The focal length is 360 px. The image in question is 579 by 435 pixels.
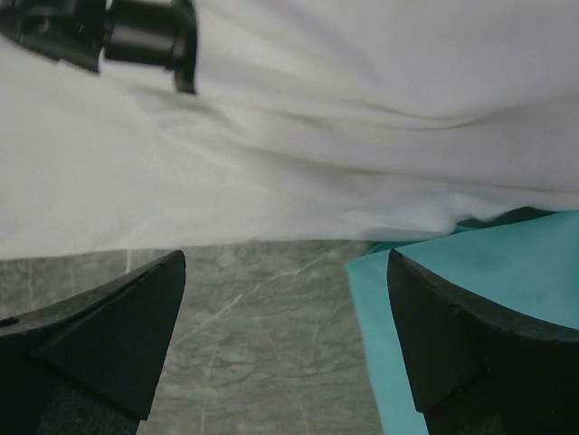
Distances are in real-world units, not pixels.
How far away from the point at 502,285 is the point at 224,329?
0.187m

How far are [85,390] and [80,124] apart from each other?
0.186 meters

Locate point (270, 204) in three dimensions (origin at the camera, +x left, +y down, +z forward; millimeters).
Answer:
(16, -7, 222)

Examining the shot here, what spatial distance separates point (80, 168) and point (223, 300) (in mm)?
129

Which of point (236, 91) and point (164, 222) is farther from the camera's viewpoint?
point (164, 222)

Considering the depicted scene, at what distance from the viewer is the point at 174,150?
216 mm

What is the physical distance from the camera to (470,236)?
0.195m

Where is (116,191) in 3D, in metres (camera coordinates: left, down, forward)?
(0.117, -0.016, 0.230)

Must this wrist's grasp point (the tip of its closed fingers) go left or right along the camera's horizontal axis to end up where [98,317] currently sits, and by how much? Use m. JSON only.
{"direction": "left", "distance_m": 0.042}

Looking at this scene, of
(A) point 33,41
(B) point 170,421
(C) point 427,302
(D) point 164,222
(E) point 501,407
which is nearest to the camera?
(E) point 501,407

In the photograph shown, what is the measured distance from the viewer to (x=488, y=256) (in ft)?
0.628

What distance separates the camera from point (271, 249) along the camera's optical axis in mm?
234

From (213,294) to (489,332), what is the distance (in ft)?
0.690

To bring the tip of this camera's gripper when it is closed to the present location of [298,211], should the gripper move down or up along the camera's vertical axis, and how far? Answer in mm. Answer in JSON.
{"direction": "up", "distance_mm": 21}

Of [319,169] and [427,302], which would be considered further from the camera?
[319,169]

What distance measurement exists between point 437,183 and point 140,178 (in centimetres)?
18.2

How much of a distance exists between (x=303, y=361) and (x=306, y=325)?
0.109ft

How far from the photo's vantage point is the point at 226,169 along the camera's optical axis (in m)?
0.217

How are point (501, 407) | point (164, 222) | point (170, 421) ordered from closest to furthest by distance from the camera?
point (501, 407) → point (164, 222) → point (170, 421)

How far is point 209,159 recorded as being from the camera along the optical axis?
215mm

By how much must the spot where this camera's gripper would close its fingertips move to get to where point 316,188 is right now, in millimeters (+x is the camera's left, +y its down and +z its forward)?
(-17, -35, 66)

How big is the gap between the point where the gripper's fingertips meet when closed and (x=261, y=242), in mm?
86

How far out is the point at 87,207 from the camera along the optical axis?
0.237m

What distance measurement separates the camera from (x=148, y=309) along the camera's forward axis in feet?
0.372

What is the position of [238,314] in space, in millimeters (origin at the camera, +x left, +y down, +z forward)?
(42, 72, 258)

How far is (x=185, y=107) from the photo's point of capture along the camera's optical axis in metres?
0.203

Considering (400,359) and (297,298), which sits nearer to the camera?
(400,359)
